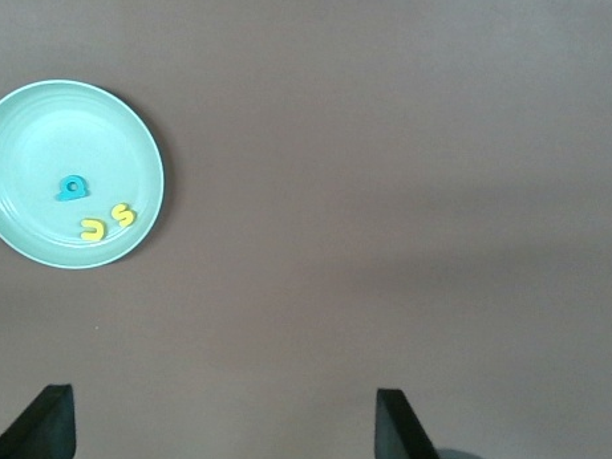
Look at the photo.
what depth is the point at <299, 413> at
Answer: 647 millimeters.
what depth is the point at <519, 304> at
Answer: 637 millimeters.
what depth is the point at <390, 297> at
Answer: 616 millimeters.
